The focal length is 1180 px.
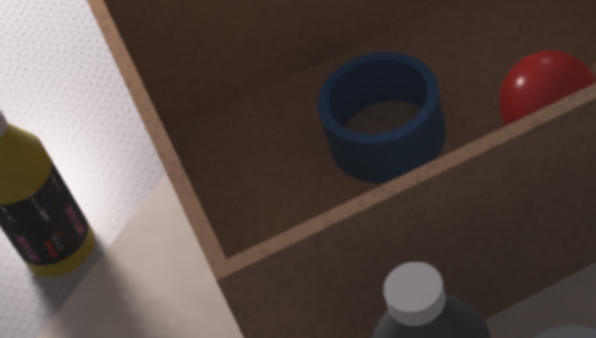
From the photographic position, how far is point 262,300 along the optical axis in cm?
69.5

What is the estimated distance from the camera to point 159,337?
33.90 inches

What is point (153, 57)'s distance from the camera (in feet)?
3.038

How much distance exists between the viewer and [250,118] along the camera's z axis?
0.972 meters

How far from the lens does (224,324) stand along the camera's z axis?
85.5 cm

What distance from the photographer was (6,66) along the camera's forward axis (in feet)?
3.541

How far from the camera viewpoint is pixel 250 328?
709mm
